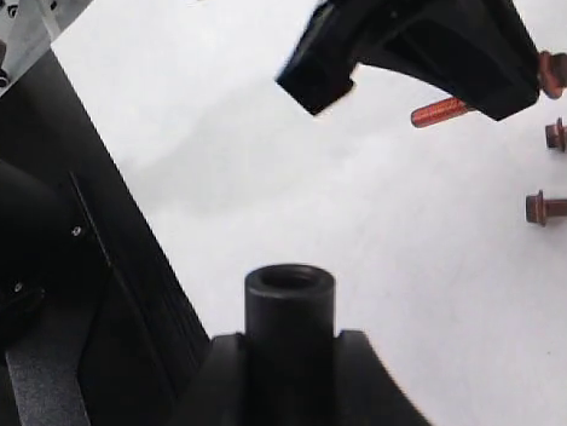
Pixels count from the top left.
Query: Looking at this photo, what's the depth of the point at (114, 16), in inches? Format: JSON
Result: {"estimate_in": 26.2}
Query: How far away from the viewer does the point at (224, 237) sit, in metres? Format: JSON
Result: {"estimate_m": 0.456}
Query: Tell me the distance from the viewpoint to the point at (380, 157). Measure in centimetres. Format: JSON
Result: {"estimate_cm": 41.4}
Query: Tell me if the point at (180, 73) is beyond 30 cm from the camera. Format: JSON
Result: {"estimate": true}
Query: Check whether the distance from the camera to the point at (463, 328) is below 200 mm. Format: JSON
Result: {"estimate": false}
